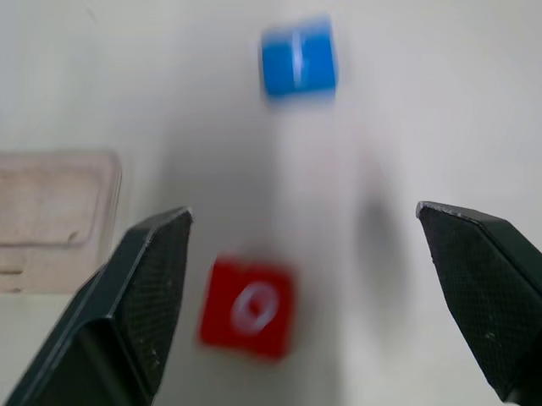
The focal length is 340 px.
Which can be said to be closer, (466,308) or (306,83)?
(466,308)

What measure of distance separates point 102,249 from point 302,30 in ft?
0.423

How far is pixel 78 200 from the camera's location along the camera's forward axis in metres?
0.144

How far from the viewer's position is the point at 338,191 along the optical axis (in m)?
0.133

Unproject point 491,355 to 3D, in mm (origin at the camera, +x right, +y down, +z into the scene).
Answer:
(48, 33, 71)

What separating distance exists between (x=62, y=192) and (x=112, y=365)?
0.364 feet

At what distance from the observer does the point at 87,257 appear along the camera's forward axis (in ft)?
0.438

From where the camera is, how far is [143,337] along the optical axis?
0.213 ft

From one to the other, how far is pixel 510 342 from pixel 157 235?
0.076 metres

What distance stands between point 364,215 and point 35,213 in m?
0.139

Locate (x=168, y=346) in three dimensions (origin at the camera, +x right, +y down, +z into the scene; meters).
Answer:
(-0.022, 0.033, 0.075)

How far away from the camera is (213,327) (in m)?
0.114

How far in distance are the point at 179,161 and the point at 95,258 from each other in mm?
52

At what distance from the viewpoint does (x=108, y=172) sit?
148mm

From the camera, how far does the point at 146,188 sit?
14.3cm

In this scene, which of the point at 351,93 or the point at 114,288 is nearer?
the point at 114,288

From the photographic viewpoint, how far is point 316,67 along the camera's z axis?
0.474 feet

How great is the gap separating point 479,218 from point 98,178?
143mm

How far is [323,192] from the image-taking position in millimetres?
134

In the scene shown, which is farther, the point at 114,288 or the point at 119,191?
the point at 119,191

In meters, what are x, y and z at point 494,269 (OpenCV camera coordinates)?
(0.047, 0.014, 0.069)
